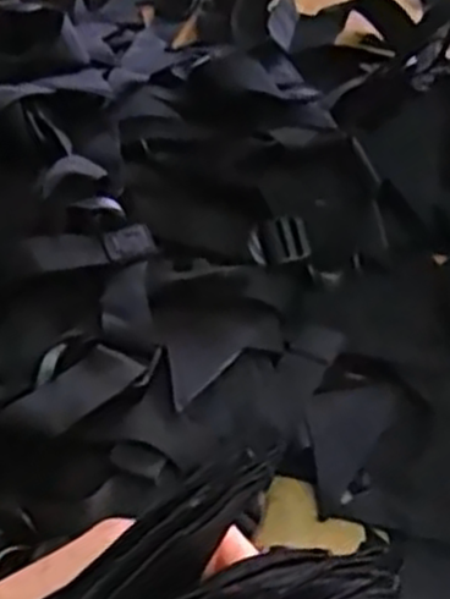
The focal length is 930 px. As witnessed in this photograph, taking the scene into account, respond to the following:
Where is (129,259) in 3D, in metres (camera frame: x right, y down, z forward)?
(-0.052, -0.021, 0.508)

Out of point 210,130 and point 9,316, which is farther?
point 210,130

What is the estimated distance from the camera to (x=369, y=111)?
57.1 centimetres

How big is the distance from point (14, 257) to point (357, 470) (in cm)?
21.6

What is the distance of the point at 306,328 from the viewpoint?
20.25 inches

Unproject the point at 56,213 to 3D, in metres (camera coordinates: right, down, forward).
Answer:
(-0.091, -0.047, 0.509)

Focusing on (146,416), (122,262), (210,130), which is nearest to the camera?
(146,416)

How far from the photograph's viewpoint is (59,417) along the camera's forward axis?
439 millimetres

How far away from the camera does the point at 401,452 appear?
490mm

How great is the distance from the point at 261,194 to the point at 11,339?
16.3cm

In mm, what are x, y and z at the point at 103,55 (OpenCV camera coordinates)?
(-80, -161, 624)

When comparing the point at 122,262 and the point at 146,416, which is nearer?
the point at 146,416

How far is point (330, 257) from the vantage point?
21.39 inches

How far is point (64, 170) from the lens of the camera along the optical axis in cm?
51.2

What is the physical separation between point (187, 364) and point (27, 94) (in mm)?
196

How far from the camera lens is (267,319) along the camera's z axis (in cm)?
50.7

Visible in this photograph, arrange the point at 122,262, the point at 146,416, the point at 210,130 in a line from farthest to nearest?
the point at 210,130
the point at 122,262
the point at 146,416

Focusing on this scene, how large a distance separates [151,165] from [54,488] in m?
0.213

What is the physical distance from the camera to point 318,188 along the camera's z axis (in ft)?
1.777

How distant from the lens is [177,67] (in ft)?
2.062

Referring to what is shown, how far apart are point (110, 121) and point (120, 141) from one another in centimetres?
1.5

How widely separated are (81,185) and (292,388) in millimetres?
161
